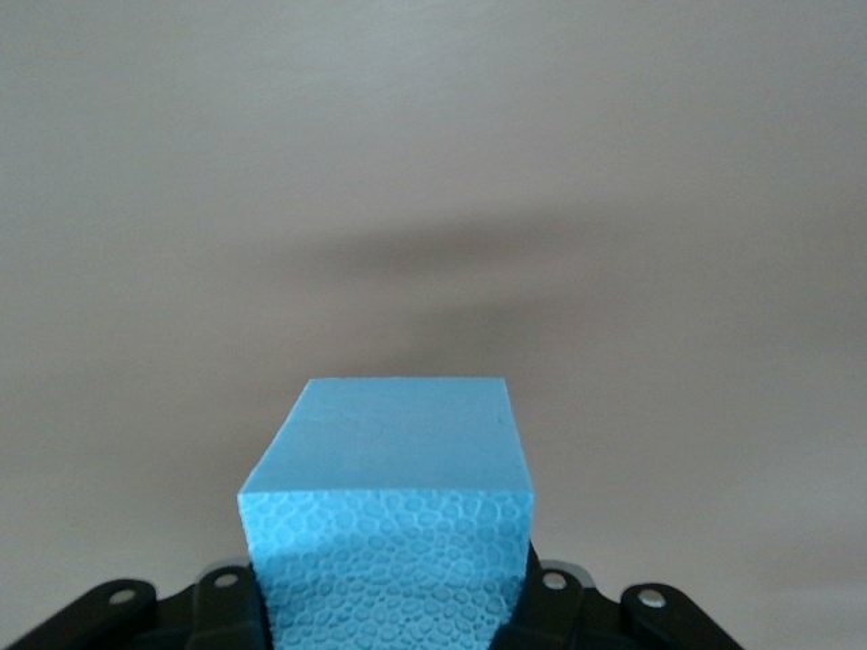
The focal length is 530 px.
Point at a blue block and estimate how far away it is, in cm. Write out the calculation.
Position in the image: (386, 501)
Edge pixels: (240, 513), (531, 513)
Span in the image = 531 − 240 = 291 px
Real span ≈ 6.0 cm
Depth = focal length × real span ÷ span in the image = 530 × 6.0 ÷ 291 = 10.9 cm
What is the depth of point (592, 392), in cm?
39.0
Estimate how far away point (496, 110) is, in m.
0.311
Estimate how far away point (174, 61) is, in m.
0.294
